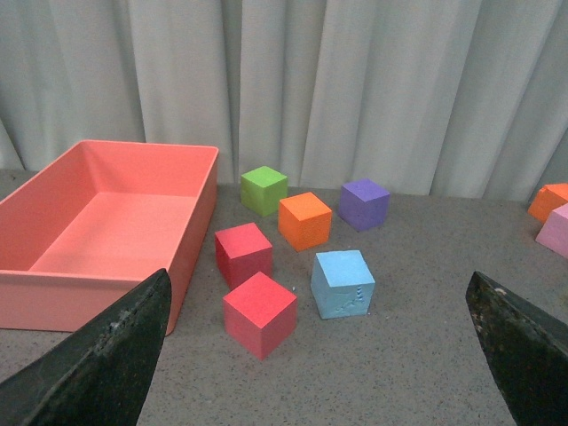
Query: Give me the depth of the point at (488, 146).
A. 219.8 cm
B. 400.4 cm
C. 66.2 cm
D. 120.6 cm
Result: C
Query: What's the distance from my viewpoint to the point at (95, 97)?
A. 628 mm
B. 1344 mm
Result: A
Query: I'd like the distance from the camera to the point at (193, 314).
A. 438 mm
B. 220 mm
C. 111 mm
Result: A
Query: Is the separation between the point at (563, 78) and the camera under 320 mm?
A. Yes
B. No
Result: B
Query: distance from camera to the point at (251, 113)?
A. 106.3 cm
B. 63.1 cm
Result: B
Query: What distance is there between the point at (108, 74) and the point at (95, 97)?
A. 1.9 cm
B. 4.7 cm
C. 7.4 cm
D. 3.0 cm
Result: B
